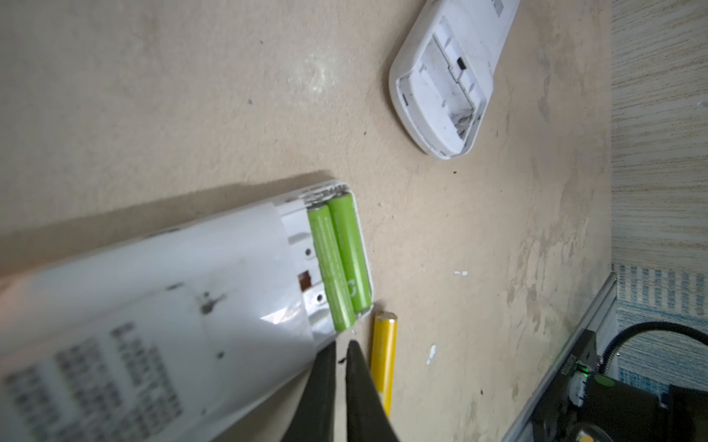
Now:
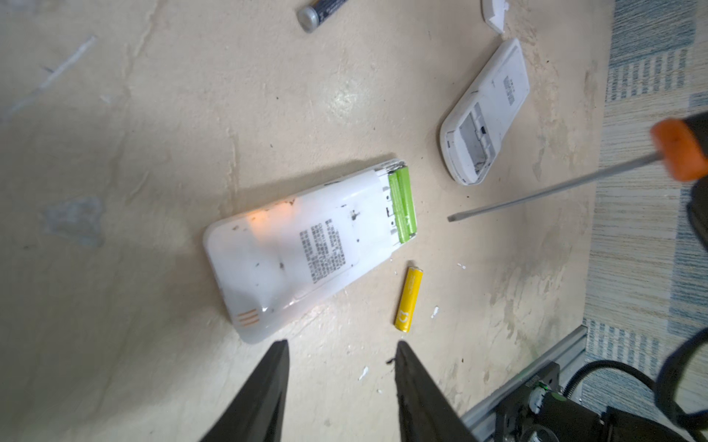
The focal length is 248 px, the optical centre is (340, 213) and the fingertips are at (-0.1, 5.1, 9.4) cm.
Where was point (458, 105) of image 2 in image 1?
[414, 29]
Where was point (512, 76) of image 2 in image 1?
out of view
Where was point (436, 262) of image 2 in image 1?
[420, 286]
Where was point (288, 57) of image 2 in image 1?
out of view
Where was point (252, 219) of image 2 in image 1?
out of view
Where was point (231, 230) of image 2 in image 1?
out of view
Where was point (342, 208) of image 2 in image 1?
[172, 293]
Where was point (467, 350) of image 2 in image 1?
[486, 375]
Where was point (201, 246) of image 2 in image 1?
out of view
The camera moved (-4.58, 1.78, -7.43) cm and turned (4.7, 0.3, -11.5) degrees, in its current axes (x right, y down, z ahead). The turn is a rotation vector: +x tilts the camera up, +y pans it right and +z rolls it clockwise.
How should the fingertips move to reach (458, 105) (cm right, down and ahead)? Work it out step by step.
Same point in image 1: (414, 29)
Lens distortion: small
With the camera's turn undone = (414, 29) rotated by (-4.7, -0.3, 11.5) degrees = (440, 76)
Parallax in y = 76 - 105 = -29 px
Pixels from centre = 76 - 213 = -137 px
Depth = (focal length * move down - pixels from centre * move ahead) / parallax = (248 * 1.78 - (-137) * (-7.43)) / (-29) = (441.44 - 1017.91) / (-29) = -576.47 / (-29) = 19.9 cm
Right of the camera: about 9.6 cm
Down from the camera: about -8.2 cm
Offset = (right, down, depth) - fingertips = (9.6, -8.2, 19.9) - (-0.1, 5.1, 9.4) = (9.7, -13.3, 10.5) cm
Would closing now pinch that exact spot? no
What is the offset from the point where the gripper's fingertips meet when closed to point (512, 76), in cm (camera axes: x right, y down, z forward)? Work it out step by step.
Same point in image 1: out of view, so can't triangulate
Estimated depth: about 22.6 cm
Right of the camera: about 15.9 cm
Down from the camera: about -11.8 cm
Offset = (right, down, depth) - fingertips = (15.9, -11.8, 22.6) - (-0.1, 5.1, 9.4) = (16.0, -16.9, 13.2) cm
Would closing now pinch that exact spot? no
